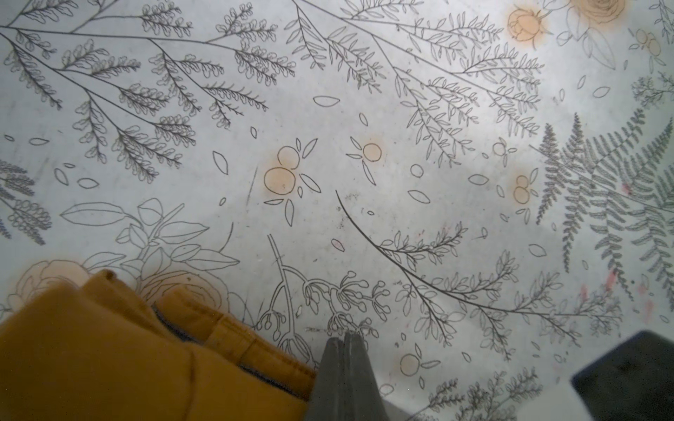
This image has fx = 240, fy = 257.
Estimate the true distance between the point at (607, 142) and the point at (594, 300).
a: 6.0 inches
b: 1.5 inches
c: 0.7 inches
d: 3.0 inches
Answer: d: 3.0 inches
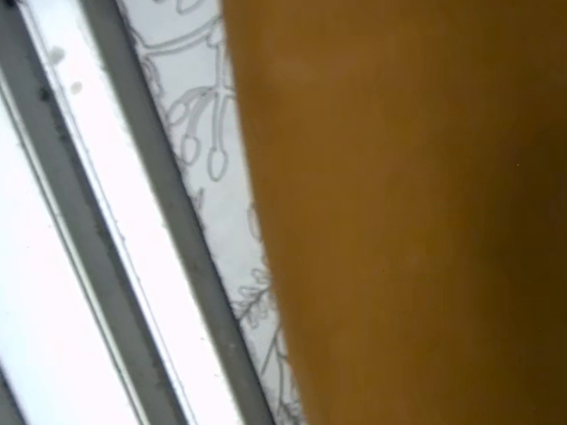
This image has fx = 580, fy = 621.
Estimate the true distance between the point at (6, 283) and the point at (99, 106).
a: 1.4 inches
b: 3.0 inches
c: 6.2 inches
d: 12.9 inches
Answer: a: 1.4 inches
